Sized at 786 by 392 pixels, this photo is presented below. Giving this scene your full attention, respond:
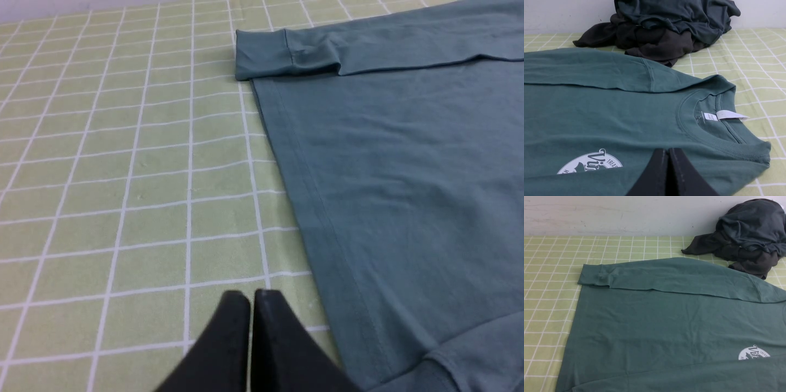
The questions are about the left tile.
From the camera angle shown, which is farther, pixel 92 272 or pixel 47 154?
pixel 47 154

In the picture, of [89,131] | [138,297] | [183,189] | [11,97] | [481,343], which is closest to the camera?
[481,343]

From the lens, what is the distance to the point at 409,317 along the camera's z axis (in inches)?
10.41

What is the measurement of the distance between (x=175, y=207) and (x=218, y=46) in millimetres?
277

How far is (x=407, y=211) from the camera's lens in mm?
328

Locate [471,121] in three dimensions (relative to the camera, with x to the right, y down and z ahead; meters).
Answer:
(0.168, -0.060, 0.406)

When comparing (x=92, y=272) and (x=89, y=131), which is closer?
(x=92, y=272)

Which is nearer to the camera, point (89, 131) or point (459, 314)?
point (459, 314)

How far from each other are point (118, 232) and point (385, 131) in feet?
0.73

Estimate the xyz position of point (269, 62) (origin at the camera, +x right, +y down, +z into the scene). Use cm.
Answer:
(0.7, -13.6, 50.3)

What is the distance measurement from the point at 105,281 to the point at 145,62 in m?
0.32

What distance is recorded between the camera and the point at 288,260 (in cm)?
30.1

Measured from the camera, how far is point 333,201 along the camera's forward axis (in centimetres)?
34.0

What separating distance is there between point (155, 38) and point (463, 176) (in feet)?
1.32

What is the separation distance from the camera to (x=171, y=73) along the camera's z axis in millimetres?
513

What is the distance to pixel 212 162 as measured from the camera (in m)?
0.39

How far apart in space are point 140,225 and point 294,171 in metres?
0.12

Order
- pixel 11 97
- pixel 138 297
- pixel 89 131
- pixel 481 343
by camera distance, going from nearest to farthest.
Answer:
1. pixel 481 343
2. pixel 138 297
3. pixel 89 131
4. pixel 11 97

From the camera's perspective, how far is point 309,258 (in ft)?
0.98

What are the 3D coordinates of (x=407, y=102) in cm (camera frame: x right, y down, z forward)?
(12.5, -8.1, 43.4)

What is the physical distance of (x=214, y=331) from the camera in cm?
9.2

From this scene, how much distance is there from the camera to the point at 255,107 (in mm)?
446

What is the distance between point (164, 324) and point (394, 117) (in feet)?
0.85
